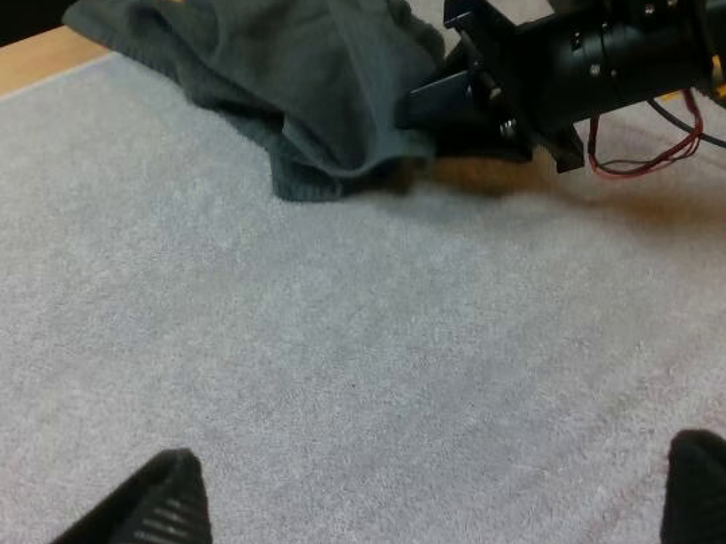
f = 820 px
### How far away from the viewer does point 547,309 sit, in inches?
Maybe 20.4 in.

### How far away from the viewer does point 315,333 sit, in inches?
Maybe 19.4 in.

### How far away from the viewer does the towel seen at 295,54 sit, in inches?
Maybe 23.3 in.

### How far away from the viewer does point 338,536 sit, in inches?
Maybe 16.4 in.

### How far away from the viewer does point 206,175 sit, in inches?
Maybe 22.4 in.

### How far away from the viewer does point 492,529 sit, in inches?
Maybe 16.7 in.

